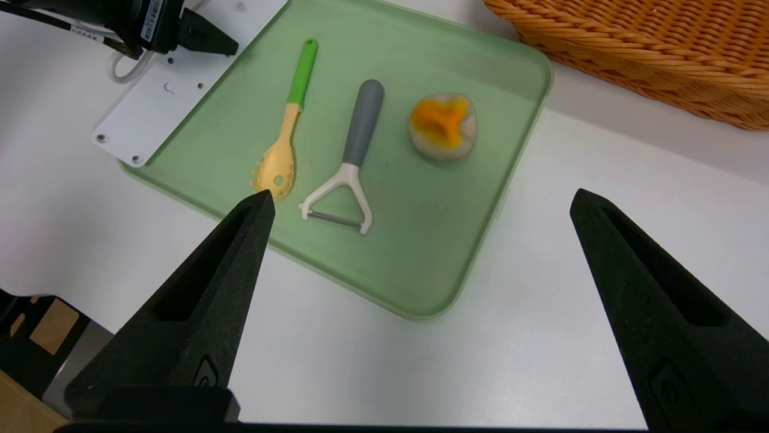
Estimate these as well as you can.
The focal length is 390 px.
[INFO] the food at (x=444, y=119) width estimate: 5.8 cm
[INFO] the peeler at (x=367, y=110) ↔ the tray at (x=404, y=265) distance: 14.5 cm
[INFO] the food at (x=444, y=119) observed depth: 31.7 cm
